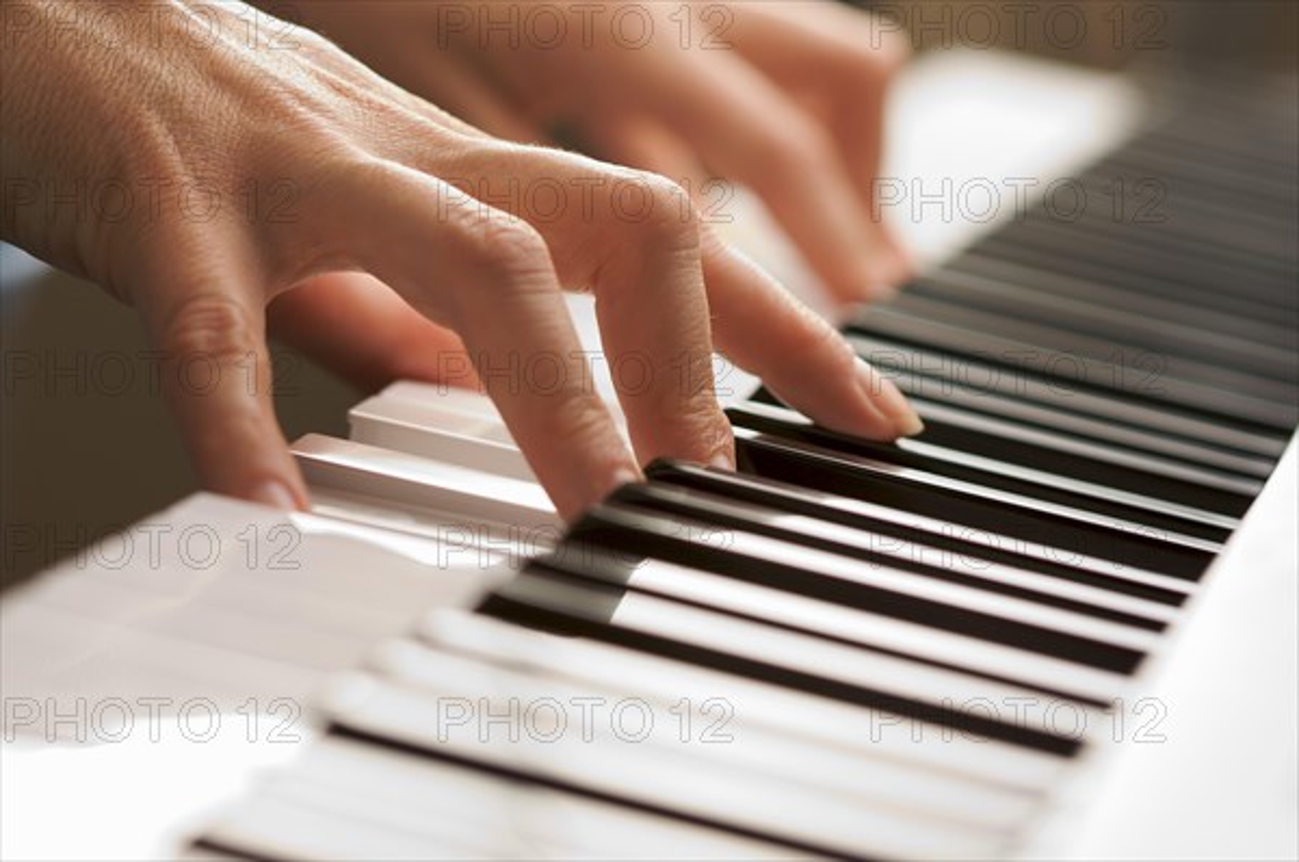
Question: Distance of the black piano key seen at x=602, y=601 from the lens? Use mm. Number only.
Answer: 379

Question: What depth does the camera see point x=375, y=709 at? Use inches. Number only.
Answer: 13.7

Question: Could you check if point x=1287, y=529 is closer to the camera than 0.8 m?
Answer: yep

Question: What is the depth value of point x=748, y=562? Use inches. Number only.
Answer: 15.6

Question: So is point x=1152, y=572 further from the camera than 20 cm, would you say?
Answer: yep

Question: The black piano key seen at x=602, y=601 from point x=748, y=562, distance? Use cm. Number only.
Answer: 2.8

